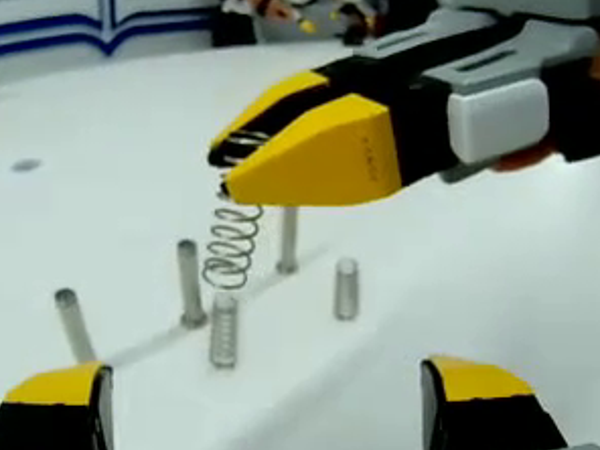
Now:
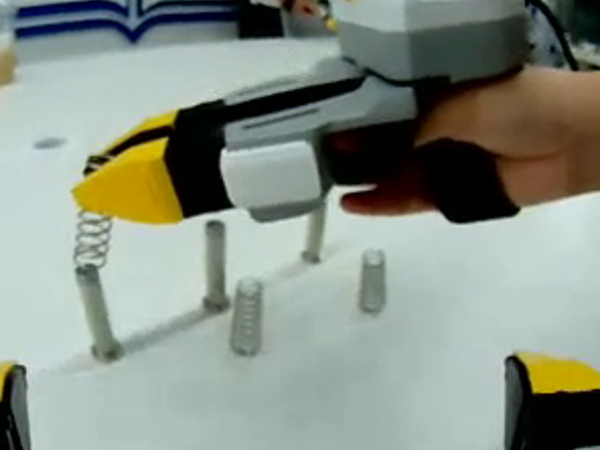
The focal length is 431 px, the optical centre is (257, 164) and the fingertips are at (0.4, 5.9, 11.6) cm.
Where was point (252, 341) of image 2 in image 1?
[230, 354]
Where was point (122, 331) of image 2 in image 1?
[104, 350]
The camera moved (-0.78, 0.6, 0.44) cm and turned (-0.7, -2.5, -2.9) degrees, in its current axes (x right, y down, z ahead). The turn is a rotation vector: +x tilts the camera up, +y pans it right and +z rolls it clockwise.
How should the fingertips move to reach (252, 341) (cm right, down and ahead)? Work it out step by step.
Match in image 1: (230, 354)
Lens distortion: too large to triangulate
Depth by eye ≈ 22.0 cm
Right of the camera ≈ -0.3 cm
Down from the camera ≈ 9.6 cm
From the fingertips = (right, down, depth) - fingertips = (-0.3, 9.6, 22.0) - (0.4, 5.9, 11.6) = (-0.7, 3.7, 10.4) cm
Between the fingers? no
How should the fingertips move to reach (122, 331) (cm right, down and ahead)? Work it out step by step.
Match in image 1: (104, 350)
Lens distortion: too large to triangulate
Depth by eye ≈ 22.4 cm
Right of the camera ≈ -7.7 cm
Down from the camera ≈ 9.5 cm
From the fingertips = (right, down, depth) - fingertips = (-7.7, 9.5, 22.4) - (0.4, 5.9, 11.6) = (-8.1, 3.6, 10.8) cm
Between the fingers? no
